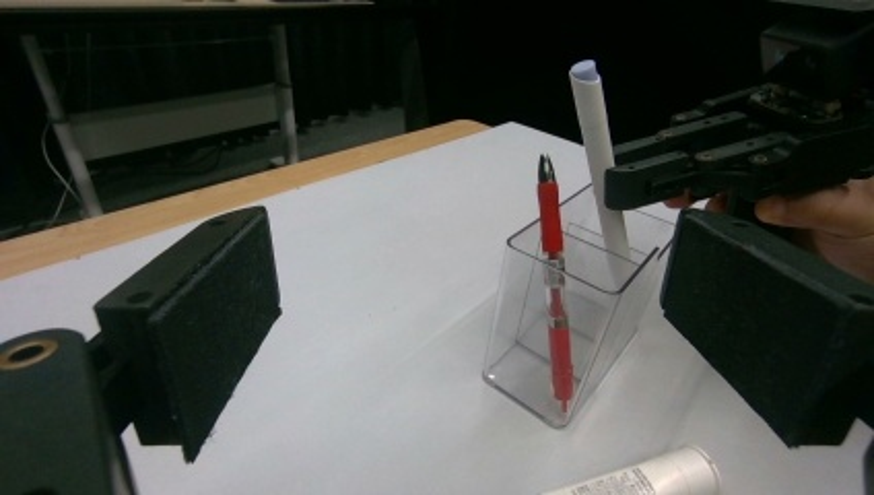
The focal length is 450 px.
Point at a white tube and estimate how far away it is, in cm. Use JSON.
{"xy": [584, 71], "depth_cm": 20.8}
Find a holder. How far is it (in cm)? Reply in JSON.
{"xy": [522, 361], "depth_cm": 25.6}
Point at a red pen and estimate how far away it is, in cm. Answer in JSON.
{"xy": [547, 186], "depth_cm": 24.4}
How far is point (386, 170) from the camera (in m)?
0.543
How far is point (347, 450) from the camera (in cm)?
24.1
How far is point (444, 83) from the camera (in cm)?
150.6
